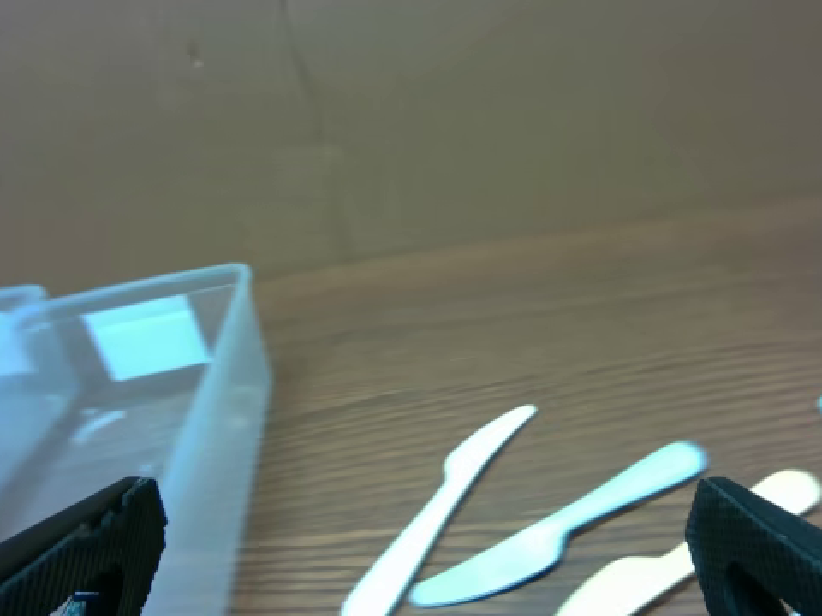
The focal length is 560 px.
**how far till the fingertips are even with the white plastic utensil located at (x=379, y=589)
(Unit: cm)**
12.0 centimeters

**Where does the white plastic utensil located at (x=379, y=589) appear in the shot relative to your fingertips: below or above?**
below

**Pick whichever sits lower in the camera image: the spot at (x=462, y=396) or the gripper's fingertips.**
the gripper's fingertips

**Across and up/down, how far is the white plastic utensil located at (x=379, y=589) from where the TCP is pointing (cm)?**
left by 2.0 centimeters / down by 17.2 centimeters

